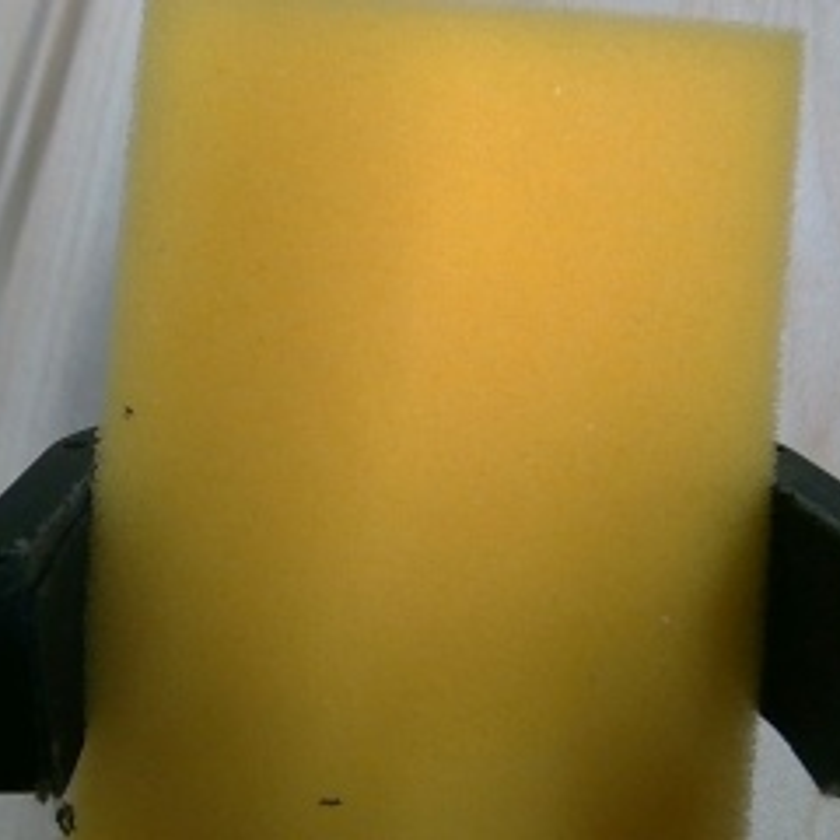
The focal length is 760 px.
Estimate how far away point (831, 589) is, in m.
0.07
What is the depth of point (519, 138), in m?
0.07
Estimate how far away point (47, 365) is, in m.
0.14
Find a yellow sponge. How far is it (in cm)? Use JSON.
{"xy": [439, 425], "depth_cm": 7.0}
